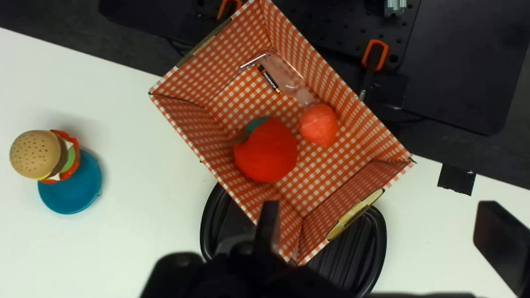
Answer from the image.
Query: What depth does the camera see the tan-topped toy burger at?
Result: 0.491 m
Query: What depth does the camera see the big red toy fruit at?
Result: 0.429 m
Query: What depth does the camera see the smaller pinkish-red ball at?
Result: 0.448 m
Query: What depth does the camera see the round blue plate at?
Result: 0.540 m
Query: how wide the smaller pinkish-red ball is?
Result: 0.049 m
